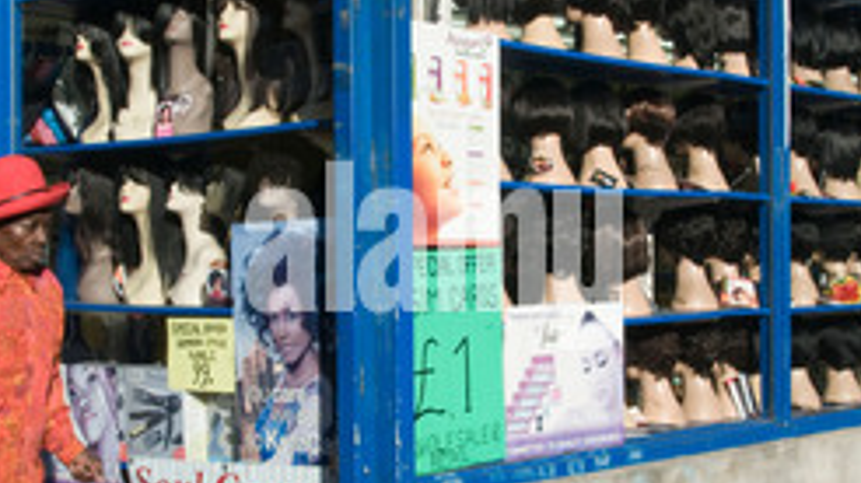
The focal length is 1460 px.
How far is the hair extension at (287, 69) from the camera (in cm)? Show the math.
Opposite edges: (278, 28), (286, 121)
Physical span ≈ 31.9 cm
Span in pixels = √((286 − 278)² + (121 − 28)²) = 93 px
Depth = focal length × physical span / span in pixels = 1460 × 31.9 / 93 = 500.8 cm
